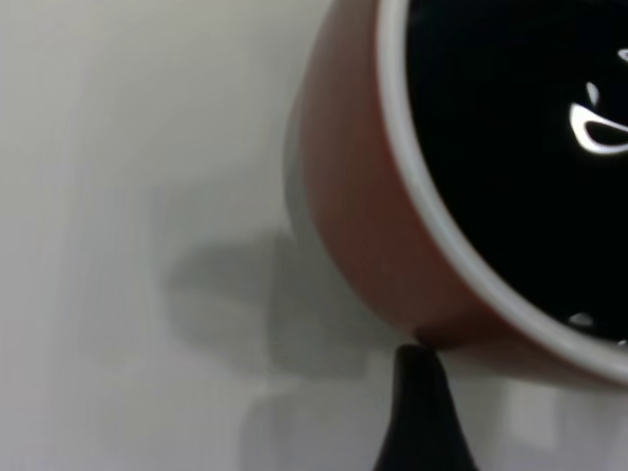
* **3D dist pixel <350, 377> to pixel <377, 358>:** 46 millimeters.
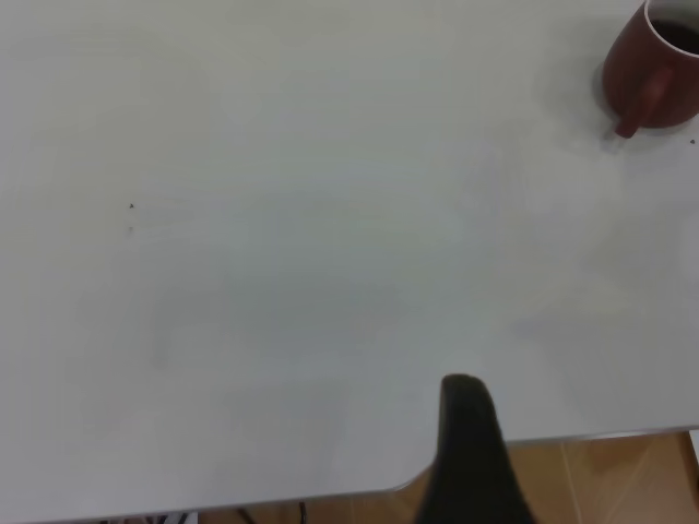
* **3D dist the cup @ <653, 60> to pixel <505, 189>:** 144 millimeters.
